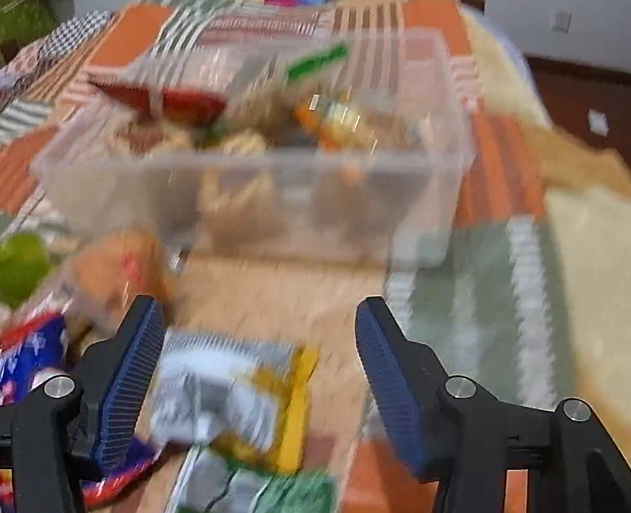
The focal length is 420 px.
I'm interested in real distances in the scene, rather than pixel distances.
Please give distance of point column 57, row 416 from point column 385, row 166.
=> ~5.9 inches.
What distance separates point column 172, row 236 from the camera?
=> ~9.4 inches.
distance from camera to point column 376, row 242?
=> ~8.3 inches.
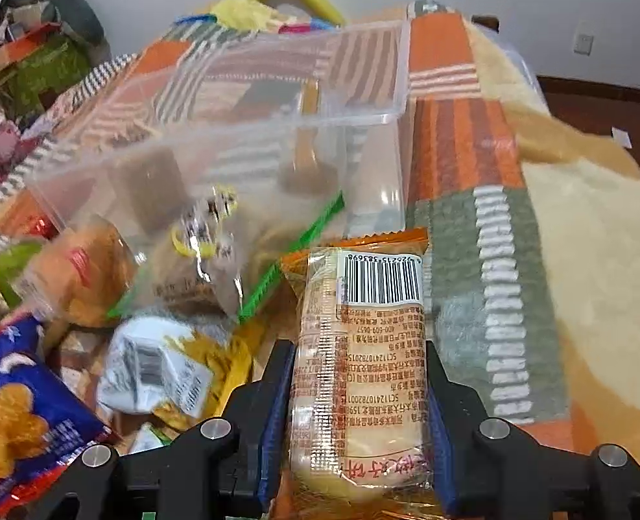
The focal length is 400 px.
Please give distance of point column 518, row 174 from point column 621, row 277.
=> ~3.1 inches.
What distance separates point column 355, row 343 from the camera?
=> ~4.1 inches.
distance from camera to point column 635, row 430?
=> ~4.0 inches.
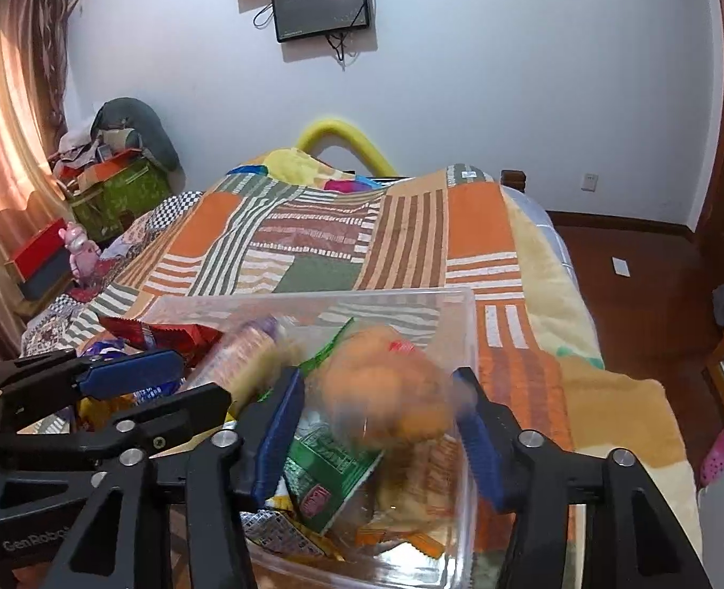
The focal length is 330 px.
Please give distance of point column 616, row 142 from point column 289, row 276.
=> ~64.4 inches.
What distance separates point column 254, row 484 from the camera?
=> ~2.5 inches.
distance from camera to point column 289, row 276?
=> ~18.6 inches.
